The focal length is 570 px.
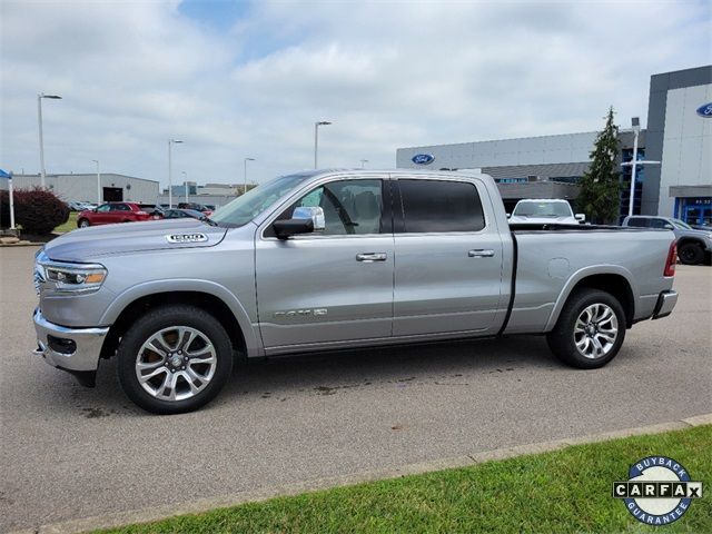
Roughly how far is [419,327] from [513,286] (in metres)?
0.99

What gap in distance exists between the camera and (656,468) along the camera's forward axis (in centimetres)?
320

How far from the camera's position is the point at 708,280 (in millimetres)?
13727

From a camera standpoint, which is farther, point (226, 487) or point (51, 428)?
point (51, 428)

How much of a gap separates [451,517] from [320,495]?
2.22 feet

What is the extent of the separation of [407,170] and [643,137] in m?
40.9

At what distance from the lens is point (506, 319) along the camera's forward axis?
532 centimetres

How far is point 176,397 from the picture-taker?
14.1ft

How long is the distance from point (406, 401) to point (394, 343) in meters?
0.51

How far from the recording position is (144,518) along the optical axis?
2791 millimetres

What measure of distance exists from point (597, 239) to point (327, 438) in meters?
3.36

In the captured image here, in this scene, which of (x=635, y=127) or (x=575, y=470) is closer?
(x=575, y=470)

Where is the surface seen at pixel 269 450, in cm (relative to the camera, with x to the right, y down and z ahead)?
(-57, 121, 376)

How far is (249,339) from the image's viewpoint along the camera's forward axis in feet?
14.6

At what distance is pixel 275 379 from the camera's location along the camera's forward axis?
5258mm

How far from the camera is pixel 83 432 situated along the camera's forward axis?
13.1ft

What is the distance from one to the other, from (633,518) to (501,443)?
44.4 inches

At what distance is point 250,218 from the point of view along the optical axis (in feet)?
15.1

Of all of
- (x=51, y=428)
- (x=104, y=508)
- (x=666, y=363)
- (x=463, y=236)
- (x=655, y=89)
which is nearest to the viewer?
(x=104, y=508)

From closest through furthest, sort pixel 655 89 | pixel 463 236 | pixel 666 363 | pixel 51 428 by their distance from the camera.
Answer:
1. pixel 51 428
2. pixel 463 236
3. pixel 666 363
4. pixel 655 89

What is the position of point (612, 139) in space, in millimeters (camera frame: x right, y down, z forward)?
(18050, -8966, 40156)

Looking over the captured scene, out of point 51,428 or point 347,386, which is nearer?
point 51,428

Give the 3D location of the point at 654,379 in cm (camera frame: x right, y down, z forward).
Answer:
(285, 108, 545)
